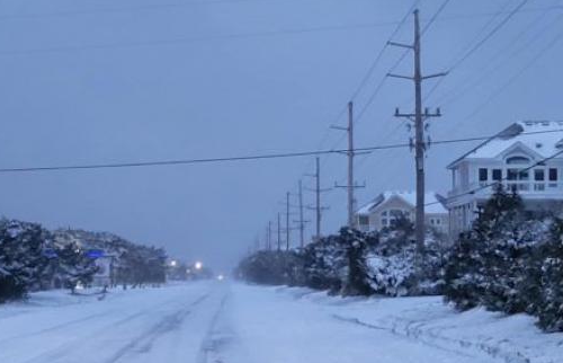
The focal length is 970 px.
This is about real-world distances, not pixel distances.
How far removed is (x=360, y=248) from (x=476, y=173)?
71.5 feet

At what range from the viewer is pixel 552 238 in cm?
1905

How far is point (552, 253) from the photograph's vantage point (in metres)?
18.8

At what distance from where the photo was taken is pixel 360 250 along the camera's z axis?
151 ft

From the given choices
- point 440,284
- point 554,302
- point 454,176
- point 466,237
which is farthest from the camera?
point 454,176

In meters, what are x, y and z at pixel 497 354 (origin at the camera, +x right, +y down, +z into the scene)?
(4.04, 3.24, 18.38)

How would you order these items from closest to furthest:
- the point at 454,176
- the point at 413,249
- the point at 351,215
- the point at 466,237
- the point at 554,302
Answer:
the point at 554,302
the point at 466,237
the point at 413,249
the point at 351,215
the point at 454,176

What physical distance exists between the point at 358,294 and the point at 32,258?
62.4 feet

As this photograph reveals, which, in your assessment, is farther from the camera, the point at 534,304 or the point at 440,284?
the point at 440,284

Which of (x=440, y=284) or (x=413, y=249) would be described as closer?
(x=440, y=284)

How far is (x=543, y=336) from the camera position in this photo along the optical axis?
18.5 meters

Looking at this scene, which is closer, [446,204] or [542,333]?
[542,333]

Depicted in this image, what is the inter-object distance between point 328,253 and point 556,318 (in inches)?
1667

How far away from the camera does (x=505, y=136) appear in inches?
2584

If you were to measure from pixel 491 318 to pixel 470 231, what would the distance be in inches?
204

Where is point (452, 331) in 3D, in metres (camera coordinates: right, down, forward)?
(4.00, 3.53, 22.98)

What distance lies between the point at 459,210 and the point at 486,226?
41.9m

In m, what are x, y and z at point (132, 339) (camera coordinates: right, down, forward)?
(-3.91, 4.15, 25.26)

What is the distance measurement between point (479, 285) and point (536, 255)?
5.76 metres

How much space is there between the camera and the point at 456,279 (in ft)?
93.3

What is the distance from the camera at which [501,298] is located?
24.0 metres

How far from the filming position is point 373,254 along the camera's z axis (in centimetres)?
4574

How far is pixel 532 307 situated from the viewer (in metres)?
20.4
